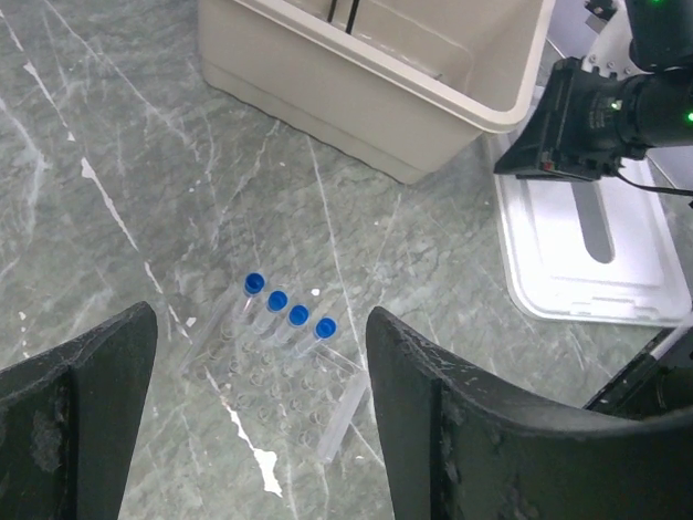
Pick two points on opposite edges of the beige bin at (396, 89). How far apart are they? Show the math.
Real size ≈ 28.4 cm
Edges: (213, 86), (534, 86)
Size in pixels = 534 − 213 = 321 px
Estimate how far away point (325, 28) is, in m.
0.34
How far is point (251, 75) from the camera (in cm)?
42.9
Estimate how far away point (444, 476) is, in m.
0.08
